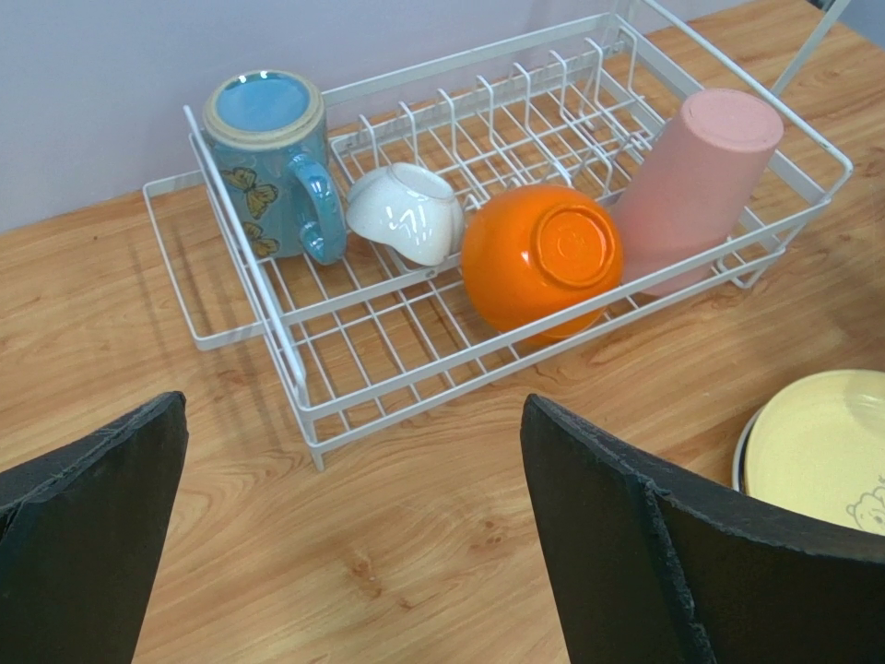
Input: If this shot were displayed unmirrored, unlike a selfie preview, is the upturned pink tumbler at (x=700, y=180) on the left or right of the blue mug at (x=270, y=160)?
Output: right
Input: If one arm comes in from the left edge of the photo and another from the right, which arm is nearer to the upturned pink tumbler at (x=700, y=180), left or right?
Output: right
